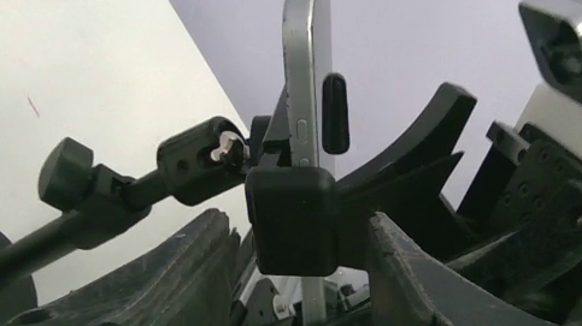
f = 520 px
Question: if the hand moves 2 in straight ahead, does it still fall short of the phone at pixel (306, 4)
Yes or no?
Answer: no

